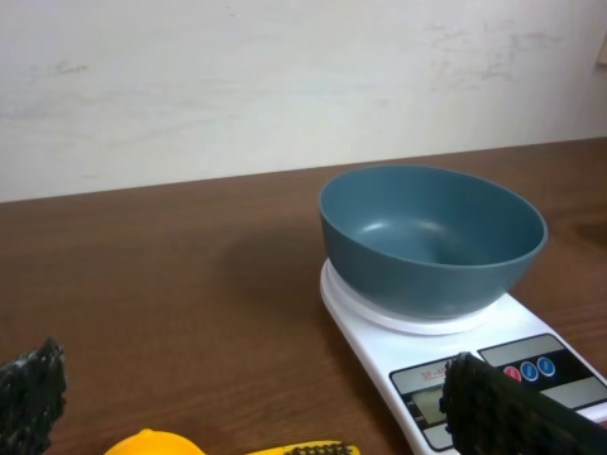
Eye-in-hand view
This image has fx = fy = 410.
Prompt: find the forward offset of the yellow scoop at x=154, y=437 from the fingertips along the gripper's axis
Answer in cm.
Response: 8.2 cm

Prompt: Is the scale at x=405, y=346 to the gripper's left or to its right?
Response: Right

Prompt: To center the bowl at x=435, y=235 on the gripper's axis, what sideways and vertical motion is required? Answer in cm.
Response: Right by 16.5 cm / down by 10.5 cm

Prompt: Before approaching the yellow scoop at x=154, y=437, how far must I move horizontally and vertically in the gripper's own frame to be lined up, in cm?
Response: Left by 5.9 cm / down by 13.4 cm

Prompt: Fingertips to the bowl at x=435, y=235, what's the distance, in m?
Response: 0.338 m

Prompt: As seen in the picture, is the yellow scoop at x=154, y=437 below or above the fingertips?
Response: Below

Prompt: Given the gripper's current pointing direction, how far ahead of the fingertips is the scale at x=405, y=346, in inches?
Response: 6.4 in

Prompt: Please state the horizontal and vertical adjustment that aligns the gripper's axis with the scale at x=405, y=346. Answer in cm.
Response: Right by 10.6 cm / down by 13.9 cm

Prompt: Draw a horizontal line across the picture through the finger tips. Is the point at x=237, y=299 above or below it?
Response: Above

